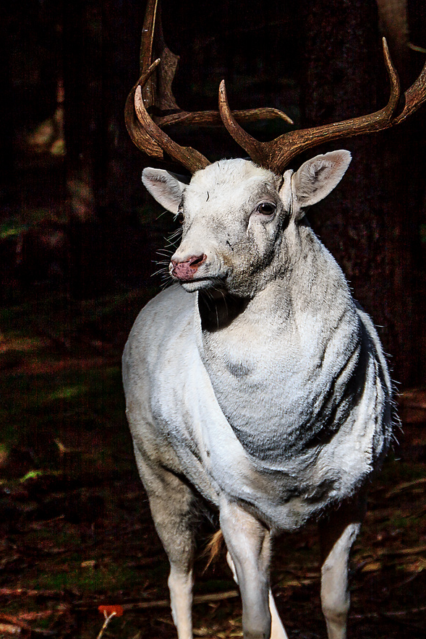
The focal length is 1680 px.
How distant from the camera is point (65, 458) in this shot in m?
15.8

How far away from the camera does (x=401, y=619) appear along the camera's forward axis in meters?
10.0

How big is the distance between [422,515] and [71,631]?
325 cm

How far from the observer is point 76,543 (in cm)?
1285

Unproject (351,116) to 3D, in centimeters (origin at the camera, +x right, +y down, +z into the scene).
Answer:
(106, -154, 1275)

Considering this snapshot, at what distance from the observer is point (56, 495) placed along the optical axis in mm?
14450

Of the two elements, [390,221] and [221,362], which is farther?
[390,221]

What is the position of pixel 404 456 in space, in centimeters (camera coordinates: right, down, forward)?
(161, 115, 1405)

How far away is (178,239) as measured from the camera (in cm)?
758

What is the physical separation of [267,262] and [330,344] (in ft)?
1.36

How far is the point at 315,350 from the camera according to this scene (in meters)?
6.57

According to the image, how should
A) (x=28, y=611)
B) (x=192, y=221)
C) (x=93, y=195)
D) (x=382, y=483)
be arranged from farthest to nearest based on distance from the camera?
(x=93, y=195), (x=382, y=483), (x=28, y=611), (x=192, y=221)

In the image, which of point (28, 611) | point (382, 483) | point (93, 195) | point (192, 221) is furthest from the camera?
point (93, 195)

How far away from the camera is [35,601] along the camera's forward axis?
11094 millimetres

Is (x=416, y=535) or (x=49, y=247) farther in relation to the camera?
(x=49, y=247)

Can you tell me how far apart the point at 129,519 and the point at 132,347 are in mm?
4475

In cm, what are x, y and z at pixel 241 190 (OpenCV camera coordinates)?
(11, -50, 655)

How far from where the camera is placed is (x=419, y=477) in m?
13.5

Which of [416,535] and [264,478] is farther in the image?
[416,535]

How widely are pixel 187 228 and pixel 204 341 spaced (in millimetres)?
541

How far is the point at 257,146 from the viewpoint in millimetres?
6753

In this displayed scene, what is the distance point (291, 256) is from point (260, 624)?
1.68 meters

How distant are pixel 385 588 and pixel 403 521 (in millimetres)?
1546
